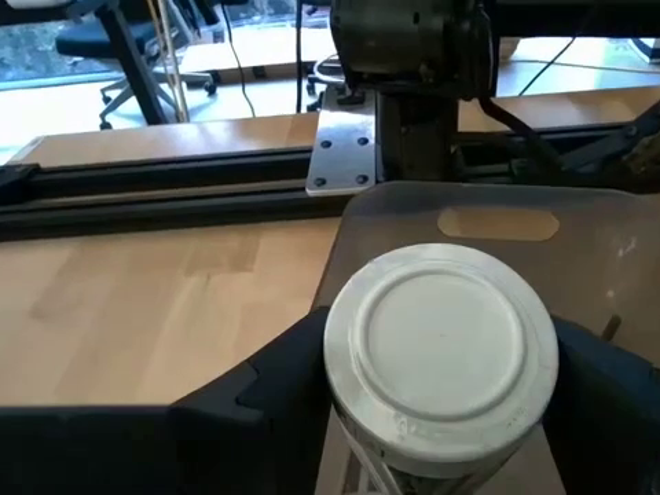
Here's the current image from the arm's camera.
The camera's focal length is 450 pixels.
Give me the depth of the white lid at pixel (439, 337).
3.1 in
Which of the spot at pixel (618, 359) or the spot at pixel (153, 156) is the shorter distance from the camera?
the spot at pixel (618, 359)
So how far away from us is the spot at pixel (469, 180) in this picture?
12.5 in
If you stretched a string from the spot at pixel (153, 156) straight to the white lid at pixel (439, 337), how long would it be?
15.8 in
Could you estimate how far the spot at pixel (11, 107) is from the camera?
115.6 in
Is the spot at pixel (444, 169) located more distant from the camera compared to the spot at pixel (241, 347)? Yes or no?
yes
